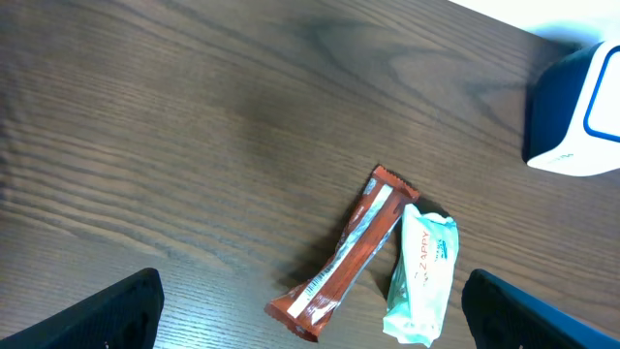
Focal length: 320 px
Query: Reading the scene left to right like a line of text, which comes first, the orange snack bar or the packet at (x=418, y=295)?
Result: The orange snack bar.
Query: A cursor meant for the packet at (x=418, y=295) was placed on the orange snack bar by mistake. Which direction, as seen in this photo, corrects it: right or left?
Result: Right.
